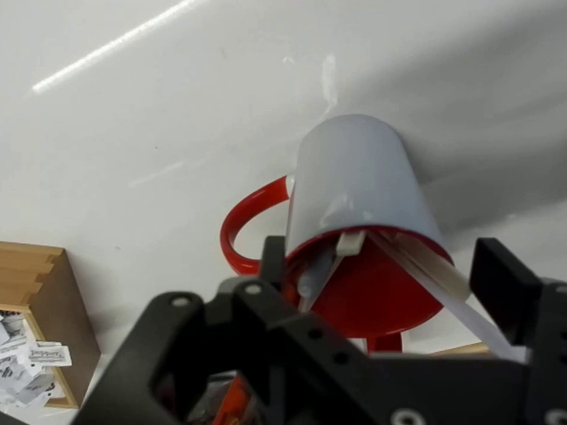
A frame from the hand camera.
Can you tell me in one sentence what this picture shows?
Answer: A white mug with a red handle and red inside lies on its side on a shiny white surface, with long thin items in it and a black gripper in front.
How far from the camera would you say point [65, 30] is? [metres] Just the number.
Answer: 0.245
How far off is point [554, 288] from whoever took this picture? [metres] Just the number.
Answer: 0.120
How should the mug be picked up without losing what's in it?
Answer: Grip it gently and tilt its open end upward before lifting, so the long items inside don't slide out.
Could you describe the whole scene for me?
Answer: A black gripper reaches over a glossy white surface toward a tipped-over mug that is white outside and red inside, with some long, pale items in it. At the left edge is a wooden box holding small white printed packets or slips. Part of something orange-red shows behind the gripper near the bottom.
Can you estimate how far the white mug at [357, 170] is from point [277, 398]? [metres] Just the number.
Answer: 0.131
Which is more close to camera, the packet box at [62, 321] or the white mug at [357, 170]?
Answer: white mug
